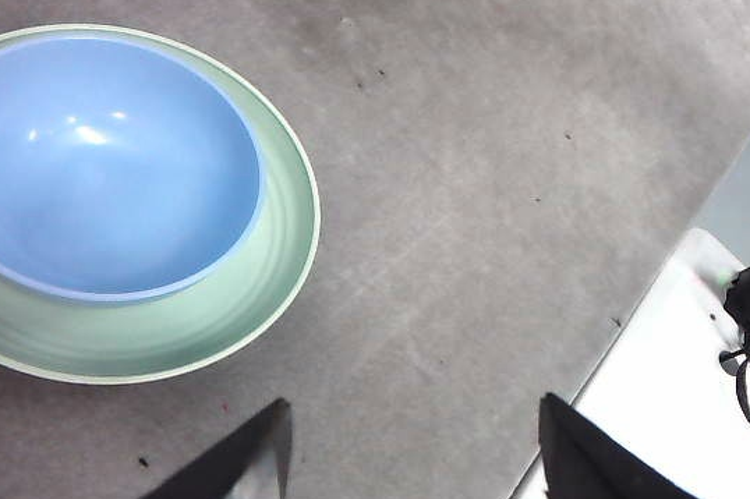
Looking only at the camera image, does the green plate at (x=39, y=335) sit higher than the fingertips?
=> Yes
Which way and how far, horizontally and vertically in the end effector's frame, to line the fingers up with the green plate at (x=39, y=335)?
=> Left by 0.161 m, then down by 0.052 m
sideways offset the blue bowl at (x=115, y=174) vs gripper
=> Left by 0.154 m
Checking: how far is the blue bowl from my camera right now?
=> 0.322 m
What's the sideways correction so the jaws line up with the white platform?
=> Right by 0.169 m
